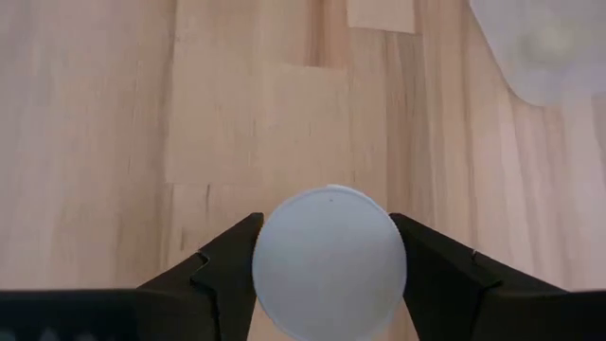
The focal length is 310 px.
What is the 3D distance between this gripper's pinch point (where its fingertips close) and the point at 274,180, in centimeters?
5.3

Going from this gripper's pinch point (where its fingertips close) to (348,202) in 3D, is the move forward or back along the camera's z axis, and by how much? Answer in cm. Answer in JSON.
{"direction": "back", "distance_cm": 2.1}

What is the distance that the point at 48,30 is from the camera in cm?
14.7

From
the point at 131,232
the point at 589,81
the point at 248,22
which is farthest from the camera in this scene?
the point at 589,81

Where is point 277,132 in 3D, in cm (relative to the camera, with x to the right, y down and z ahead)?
(-1.2, -2.0, 15.7)

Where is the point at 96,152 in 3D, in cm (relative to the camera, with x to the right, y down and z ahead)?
(-9.6, -0.9, 14.2)

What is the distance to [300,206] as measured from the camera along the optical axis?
0.286 ft

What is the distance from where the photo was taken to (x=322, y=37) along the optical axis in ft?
0.556

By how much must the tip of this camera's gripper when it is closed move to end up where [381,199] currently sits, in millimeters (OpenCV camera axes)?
(31, -4, 52)

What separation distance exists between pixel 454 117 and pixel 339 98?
0.224 feet

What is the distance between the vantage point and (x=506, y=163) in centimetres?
17.6

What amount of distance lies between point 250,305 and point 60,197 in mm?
111

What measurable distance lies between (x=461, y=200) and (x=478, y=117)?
5.0 centimetres

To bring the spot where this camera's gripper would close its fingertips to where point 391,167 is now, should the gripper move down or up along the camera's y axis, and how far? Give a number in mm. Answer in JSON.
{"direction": "up", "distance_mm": 21}

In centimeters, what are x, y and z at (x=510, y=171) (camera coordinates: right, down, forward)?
(12.1, 0.0, 17.5)

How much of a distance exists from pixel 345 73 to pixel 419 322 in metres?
0.128

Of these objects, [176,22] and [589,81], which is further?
[589,81]

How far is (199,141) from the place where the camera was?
0.494ft

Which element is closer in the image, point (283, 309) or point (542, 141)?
point (283, 309)

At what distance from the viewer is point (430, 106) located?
0.570 ft

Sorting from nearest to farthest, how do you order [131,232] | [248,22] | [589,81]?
[131,232], [248,22], [589,81]

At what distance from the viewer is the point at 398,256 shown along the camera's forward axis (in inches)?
3.43

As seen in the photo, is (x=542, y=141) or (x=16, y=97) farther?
(x=542, y=141)

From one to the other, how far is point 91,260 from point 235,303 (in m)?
0.101

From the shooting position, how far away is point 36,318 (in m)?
0.034

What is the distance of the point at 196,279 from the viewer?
0.197ft
